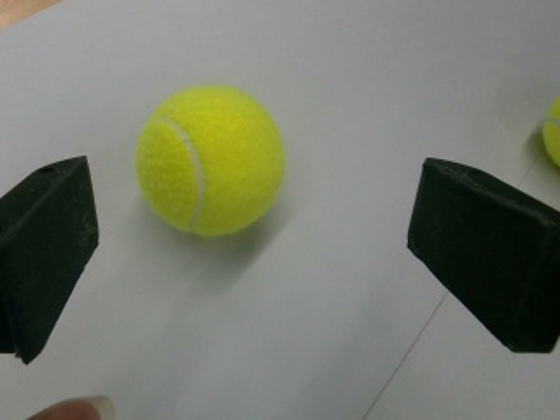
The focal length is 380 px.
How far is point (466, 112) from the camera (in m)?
0.25
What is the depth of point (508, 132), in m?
0.25
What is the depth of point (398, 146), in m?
0.23
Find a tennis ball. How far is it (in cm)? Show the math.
Position in the image: (209, 149)
Endpoints: (210, 86), (210, 235)
Size in pixels = 235 - 86 = 149 px
Physical size: about 6.1 cm
Distance from the camera = focal length * physical size / size in pixels = 380 * 6.1 / 149 = 15.6 cm
